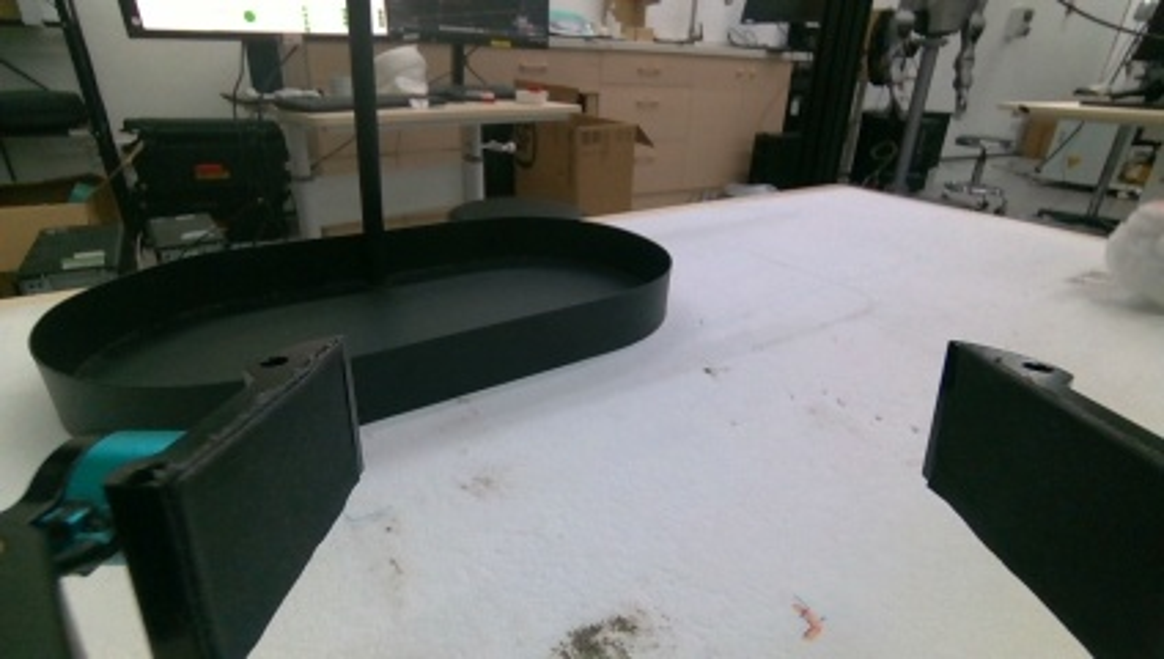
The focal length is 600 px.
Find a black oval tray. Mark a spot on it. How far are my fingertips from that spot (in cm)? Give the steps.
Where the fingertips would meet: pixel (633, 368), depth ~ 11.4 cm
Black oval tray: pixel (468, 306), depth ~ 34.6 cm
Forward = object depth - fingertip depth = 34.6 - 11.4 = 23.2 cm
Right of the fingertips ~ -7.6 cm
Down from the fingertips ~ -2.1 cm
Total distance = sqrt(forward**2 + right**2 + down**2) = sqrt(23.2**2 + (-7.6)**2 + (-2.1)**2) = 24.5 cm
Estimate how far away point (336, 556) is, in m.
0.17
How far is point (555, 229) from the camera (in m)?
0.41
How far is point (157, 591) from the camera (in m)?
0.05
